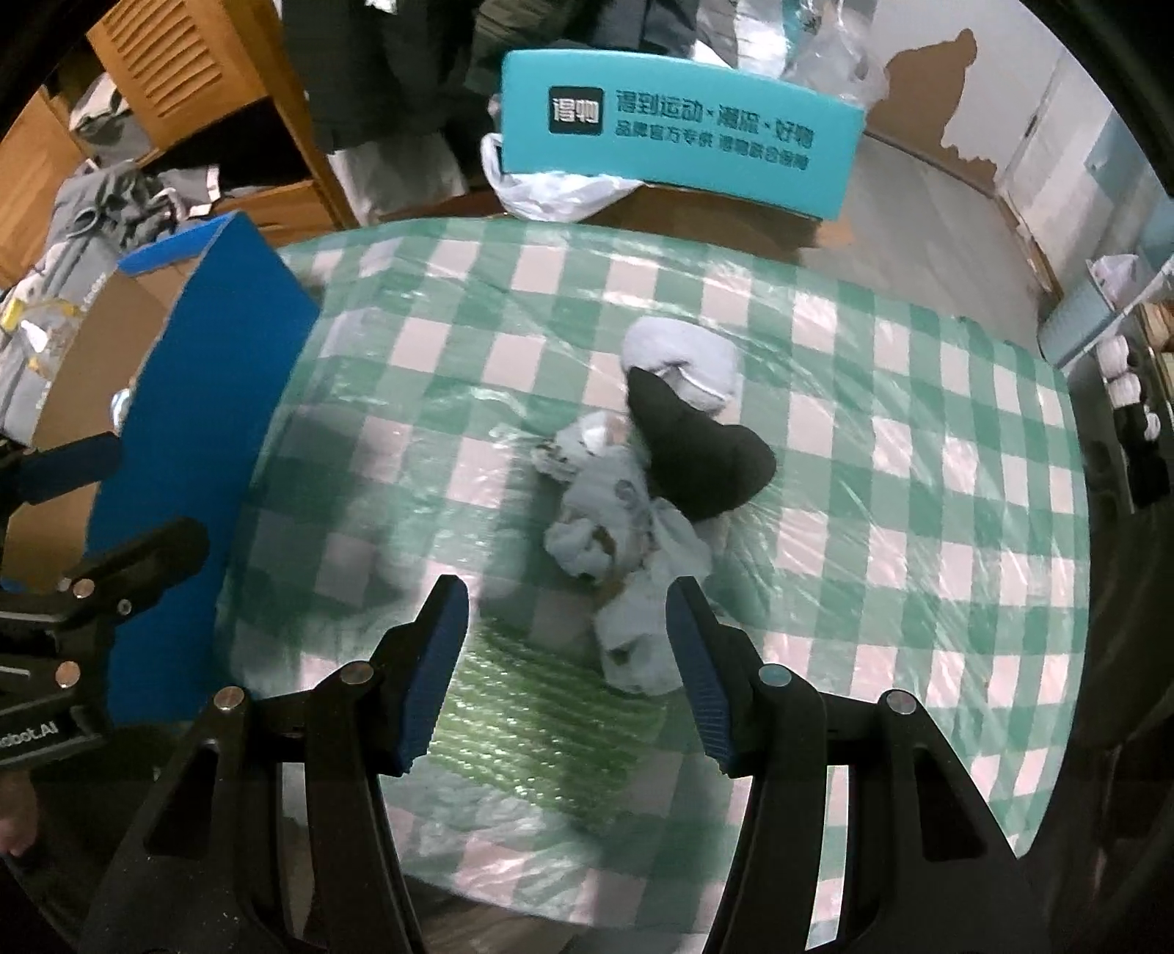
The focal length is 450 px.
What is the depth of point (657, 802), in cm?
17.4
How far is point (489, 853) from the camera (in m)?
0.16
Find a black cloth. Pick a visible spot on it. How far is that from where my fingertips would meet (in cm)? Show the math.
Where the fingertips would meet: at (572, 599), depth ≈ 12.9 cm
Black cloth: at (706, 468), depth ≈ 20.0 cm
Ahead = object depth - fingertip depth = 20.0 - 12.9 = 7.1 cm
Right of the fingertips ≈ 6.2 cm
Down from the fingertips ≈ -3.9 cm
Total distance = √(ahead² + right² + down²) = √(7.1² + 6.2² + (-3.9)²) = 10.2 cm
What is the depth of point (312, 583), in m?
0.21
